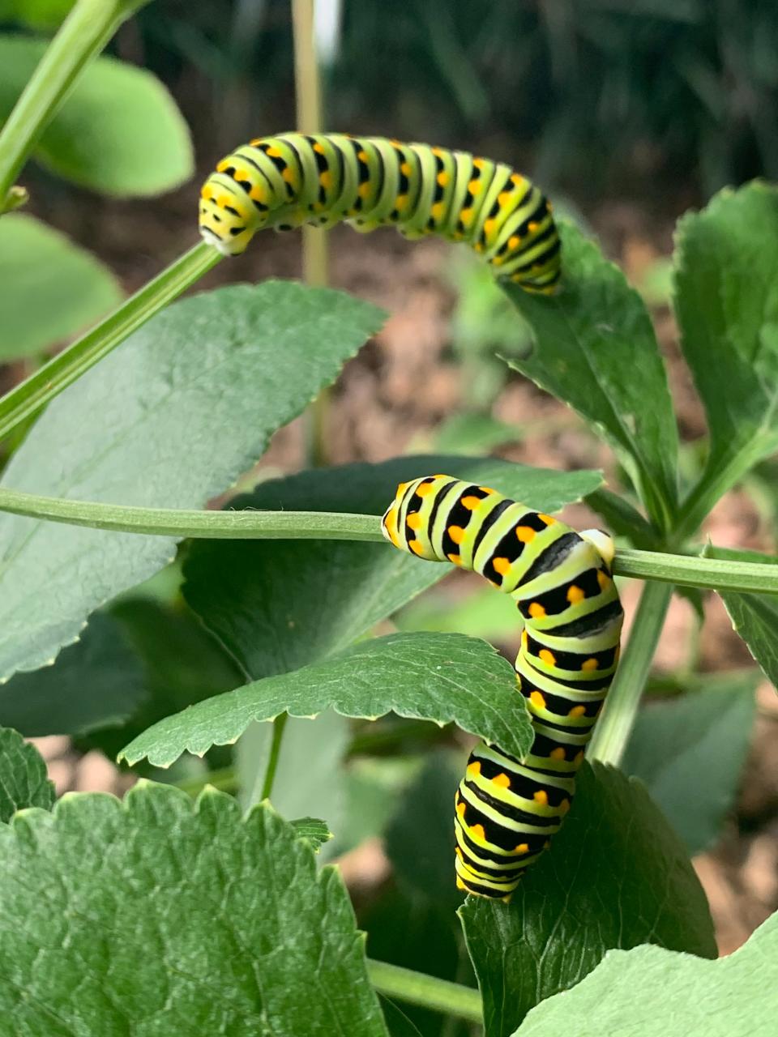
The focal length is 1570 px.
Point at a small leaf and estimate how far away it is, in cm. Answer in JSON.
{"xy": [363, 693], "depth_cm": 11.2}
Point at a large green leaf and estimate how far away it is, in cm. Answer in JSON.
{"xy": [336, 567], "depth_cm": 14.5}
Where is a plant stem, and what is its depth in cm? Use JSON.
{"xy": [632, 676], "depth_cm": 14.2}
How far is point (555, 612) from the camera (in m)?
0.12
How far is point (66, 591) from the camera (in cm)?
13.9
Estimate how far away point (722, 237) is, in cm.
16.6
